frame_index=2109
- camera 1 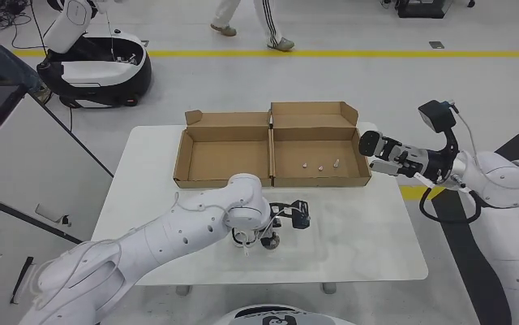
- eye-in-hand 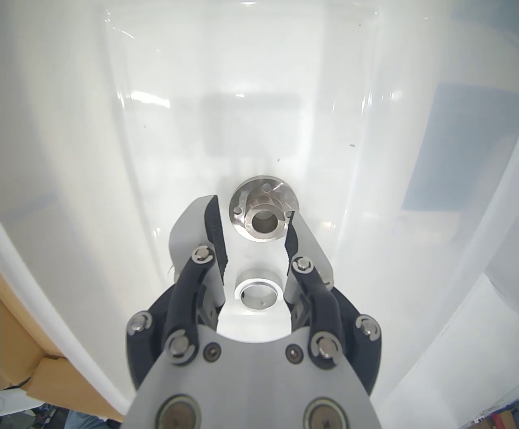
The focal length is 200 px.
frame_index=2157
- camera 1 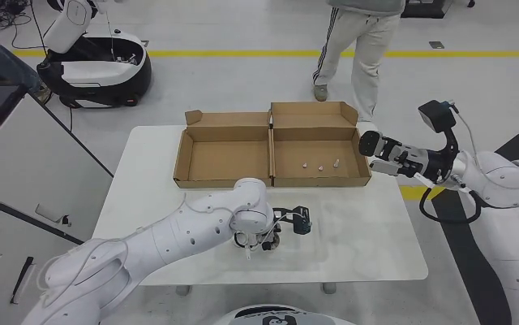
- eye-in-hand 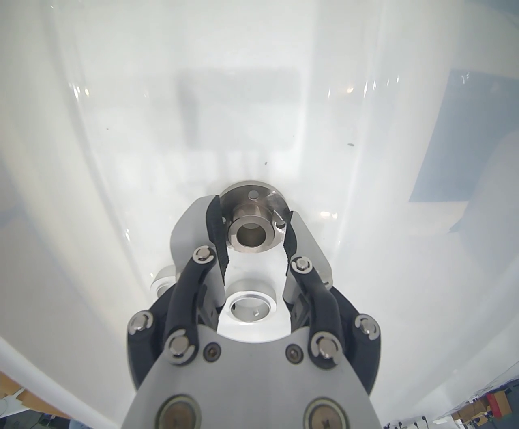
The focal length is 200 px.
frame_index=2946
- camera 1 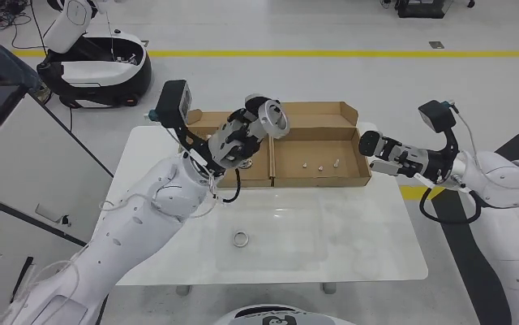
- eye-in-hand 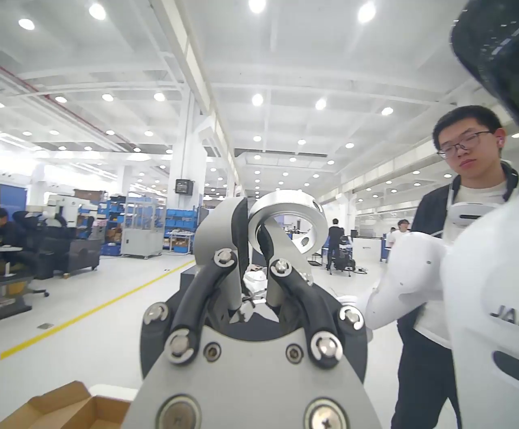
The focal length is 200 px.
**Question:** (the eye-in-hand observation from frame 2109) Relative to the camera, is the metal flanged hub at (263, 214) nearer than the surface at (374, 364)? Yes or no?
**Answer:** No

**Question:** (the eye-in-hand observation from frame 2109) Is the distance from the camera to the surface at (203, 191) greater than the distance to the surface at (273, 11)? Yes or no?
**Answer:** Yes

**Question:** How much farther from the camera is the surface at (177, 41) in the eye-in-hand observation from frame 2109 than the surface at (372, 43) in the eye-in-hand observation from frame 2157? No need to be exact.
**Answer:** 20 millimeters

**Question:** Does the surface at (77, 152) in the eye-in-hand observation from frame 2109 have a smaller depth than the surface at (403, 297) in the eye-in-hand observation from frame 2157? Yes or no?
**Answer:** Yes

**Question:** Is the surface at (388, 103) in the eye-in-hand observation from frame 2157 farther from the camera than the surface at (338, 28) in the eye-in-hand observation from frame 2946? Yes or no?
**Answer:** No

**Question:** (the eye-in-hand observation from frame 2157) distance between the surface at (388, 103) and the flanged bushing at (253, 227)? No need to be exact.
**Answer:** Around 110 millimeters

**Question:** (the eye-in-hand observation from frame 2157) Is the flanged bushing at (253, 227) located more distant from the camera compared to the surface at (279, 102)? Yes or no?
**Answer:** Yes

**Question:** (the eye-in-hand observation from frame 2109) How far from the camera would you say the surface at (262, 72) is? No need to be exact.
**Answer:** Around 121 millimeters

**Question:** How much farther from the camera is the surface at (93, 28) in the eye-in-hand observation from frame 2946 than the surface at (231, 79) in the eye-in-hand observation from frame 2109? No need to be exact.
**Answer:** 3676 millimeters

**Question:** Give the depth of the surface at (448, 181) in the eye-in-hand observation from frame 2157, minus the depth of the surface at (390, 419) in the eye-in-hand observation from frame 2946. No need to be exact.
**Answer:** -1024 millimeters

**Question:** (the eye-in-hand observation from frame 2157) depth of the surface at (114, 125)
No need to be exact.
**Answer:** Around 113 millimeters

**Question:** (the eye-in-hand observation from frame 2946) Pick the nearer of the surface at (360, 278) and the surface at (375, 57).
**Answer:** The surface at (375, 57)

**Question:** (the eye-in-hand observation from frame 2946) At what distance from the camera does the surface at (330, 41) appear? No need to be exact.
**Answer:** Around 3849 millimeters

